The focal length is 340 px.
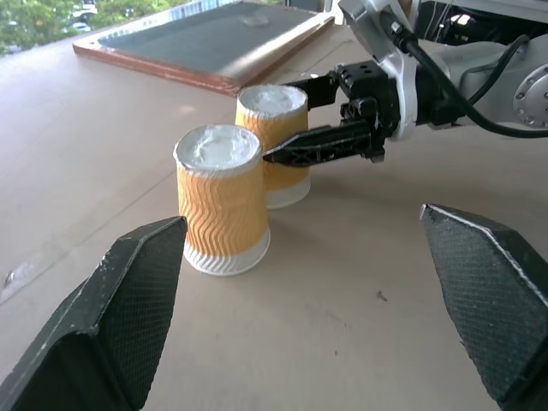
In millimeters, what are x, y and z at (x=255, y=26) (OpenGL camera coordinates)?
(-37, 358, -669)

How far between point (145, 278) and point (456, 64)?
0.271m

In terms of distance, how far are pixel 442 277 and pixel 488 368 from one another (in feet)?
0.081

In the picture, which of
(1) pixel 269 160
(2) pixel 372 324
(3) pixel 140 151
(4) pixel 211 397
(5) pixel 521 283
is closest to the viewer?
(5) pixel 521 283

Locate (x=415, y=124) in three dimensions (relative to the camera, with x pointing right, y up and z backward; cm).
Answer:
(10.6, 6.2, -25.2)

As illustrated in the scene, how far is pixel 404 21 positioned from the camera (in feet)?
0.749

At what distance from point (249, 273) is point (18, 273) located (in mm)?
168

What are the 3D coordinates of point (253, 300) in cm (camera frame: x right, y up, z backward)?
(-1.4, -6.4, -23.2)

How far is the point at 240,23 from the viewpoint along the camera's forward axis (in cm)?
68.4

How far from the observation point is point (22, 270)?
0.246 m

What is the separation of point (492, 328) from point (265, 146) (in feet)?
0.714

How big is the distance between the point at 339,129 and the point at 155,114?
0.277 metres

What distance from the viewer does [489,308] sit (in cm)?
7.2

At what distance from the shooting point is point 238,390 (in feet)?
0.616

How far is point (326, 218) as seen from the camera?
292 mm

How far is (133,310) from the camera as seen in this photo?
0.223 feet

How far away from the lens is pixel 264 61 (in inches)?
20.93

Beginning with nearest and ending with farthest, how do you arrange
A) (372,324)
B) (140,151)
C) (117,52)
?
1. (372,324)
2. (140,151)
3. (117,52)

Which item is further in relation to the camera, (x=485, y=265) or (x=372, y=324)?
(x=372, y=324)

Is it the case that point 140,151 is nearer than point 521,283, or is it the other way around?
point 521,283

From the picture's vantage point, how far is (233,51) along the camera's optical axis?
562 mm

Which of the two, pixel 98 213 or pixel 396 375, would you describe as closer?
pixel 396 375

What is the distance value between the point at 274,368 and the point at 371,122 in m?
0.182
